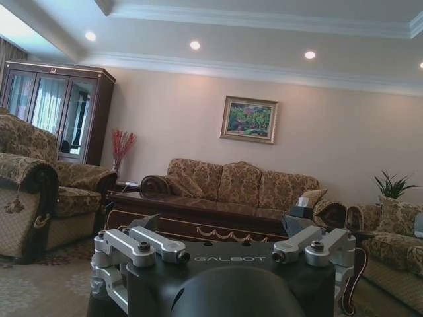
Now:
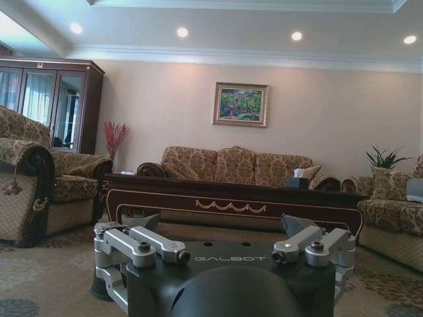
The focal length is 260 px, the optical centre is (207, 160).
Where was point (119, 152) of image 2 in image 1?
[125, 160]
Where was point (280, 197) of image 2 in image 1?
[282, 230]
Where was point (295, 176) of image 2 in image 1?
[300, 204]
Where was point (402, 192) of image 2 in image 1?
[410, 226]
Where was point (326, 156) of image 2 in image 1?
[333, 177]
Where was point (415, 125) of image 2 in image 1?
out of view
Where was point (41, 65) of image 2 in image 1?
[54, 70]
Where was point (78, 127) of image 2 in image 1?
[86, 134]
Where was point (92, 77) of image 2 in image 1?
[103, 84]
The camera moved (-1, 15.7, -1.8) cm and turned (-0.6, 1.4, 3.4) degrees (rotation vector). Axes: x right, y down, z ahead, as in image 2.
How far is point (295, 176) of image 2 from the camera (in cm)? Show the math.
Match in image 1: (300, 204)
Lens distortion: small
Corrected for the turn = (300, 204) rotated by (0.6, -1.4, -3.4) degrees = (295, 196)
Disparity in y = 196 - 176 = 20 px
Pixels from centre = 196 - 160 = 36 px
Depth = (focal length * move down - pixels from centre * move ahead) / disparity = (260 * 15.7 - 36 * (-1.8)) / 20 = (4082 - (-64.8)) / 20 = 4146.8 / 20 = 207.3 cm
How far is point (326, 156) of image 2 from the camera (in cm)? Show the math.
Match in image 1: (333, 177)
Lens distortion: small
Corrected for the turn = (333, 177) rotated by (0.6, -1.4, -3.4) degrees = (326, 167)
Disparity in y = 167 - 156 = 11 px
Pixels from centre = 167 - 160 = 7 px
Depth = (focal length * move down - pixels from centre * move ahead) / disparity = (260 * 15.7 - 7 * (-1.8)) / 11 = (4082 - (-12.6)) / 11 = 4094.6 / 11 = 372.2 cm
